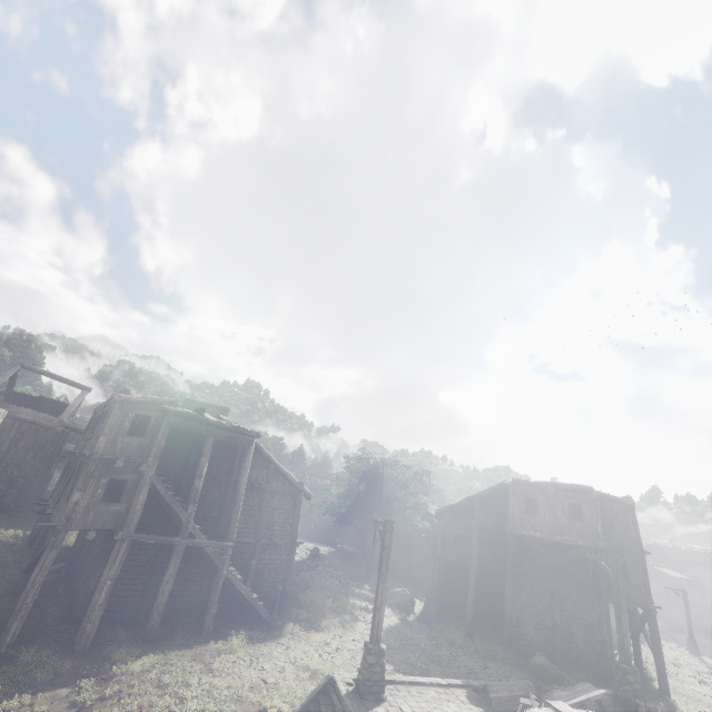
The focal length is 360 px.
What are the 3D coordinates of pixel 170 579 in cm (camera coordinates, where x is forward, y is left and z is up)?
(1563, 813, -979)

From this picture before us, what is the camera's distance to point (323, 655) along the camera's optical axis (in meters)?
16.3

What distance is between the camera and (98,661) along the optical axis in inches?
517

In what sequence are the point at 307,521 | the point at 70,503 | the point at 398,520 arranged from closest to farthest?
the point at 70,503 → the point at 398,520 → the point at 307,521

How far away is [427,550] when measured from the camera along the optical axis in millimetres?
37594

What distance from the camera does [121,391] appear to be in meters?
16.3

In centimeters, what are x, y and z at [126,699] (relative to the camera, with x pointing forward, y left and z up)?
(1079, 696, -1040)

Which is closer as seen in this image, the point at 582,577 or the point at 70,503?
the point at 70,503

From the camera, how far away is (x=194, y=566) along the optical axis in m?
18.3

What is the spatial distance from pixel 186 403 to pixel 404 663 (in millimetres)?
26369

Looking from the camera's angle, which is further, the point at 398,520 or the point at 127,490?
the point at 398,520

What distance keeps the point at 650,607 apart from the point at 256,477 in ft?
76.4

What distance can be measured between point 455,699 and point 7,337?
78831 millimetres

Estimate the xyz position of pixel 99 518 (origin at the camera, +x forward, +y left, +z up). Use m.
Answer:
(14.66, 10.56, -6.71)

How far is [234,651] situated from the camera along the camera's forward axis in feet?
50.1

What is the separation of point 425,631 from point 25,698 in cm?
1900

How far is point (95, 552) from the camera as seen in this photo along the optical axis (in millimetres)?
16938

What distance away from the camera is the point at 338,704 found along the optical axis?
10109 millimetres

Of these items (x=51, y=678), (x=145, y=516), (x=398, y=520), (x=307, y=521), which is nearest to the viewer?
(x=51, y=678)

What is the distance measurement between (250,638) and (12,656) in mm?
8743

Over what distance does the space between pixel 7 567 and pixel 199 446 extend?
10.2m

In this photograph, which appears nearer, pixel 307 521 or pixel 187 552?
pixel 187 552

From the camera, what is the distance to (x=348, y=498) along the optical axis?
33.0m
